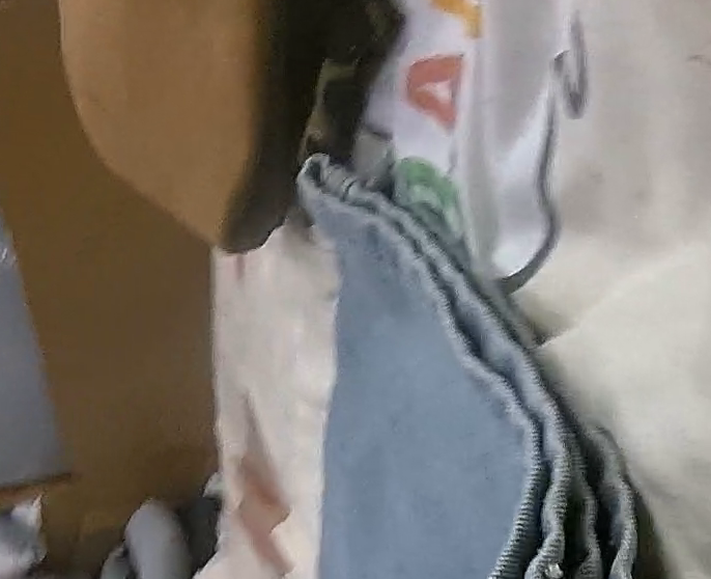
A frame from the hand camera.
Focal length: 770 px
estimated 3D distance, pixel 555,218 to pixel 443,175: 1.9 inches
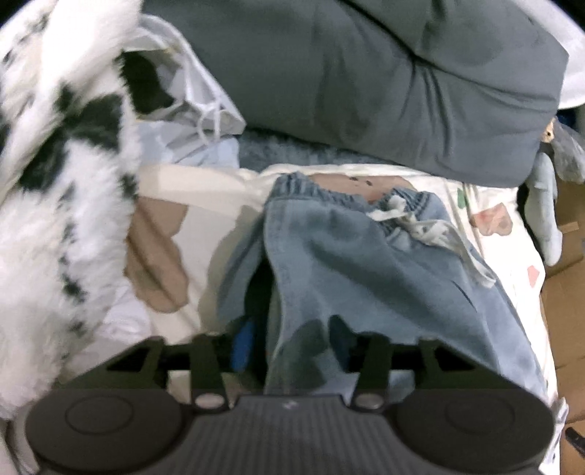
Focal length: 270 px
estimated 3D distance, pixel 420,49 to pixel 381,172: 8.8 inches
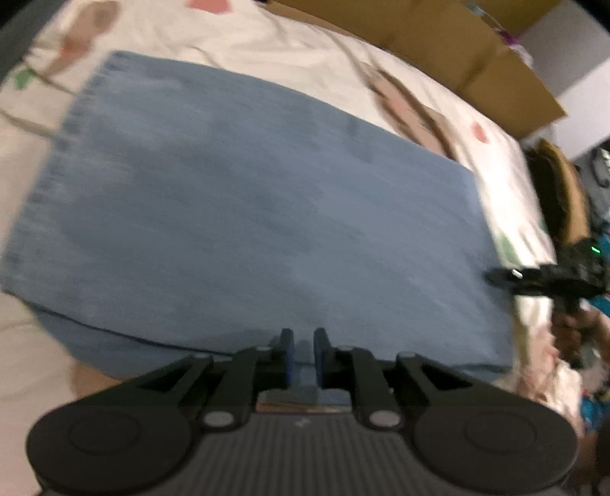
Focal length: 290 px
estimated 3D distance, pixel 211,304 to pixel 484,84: 26.2 inches
